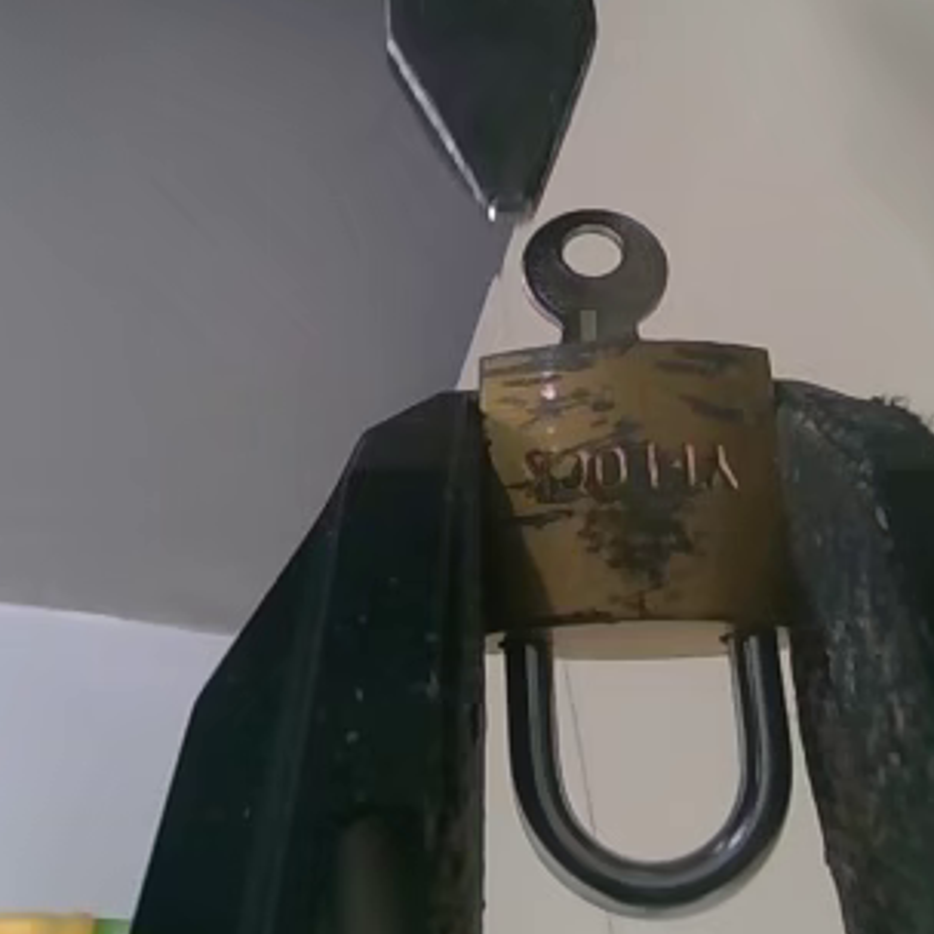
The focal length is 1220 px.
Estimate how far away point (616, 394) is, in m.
0.092
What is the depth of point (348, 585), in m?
0.071
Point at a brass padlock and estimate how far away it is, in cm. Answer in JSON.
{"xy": [634, 480], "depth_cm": 8.8}
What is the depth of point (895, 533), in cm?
7.0
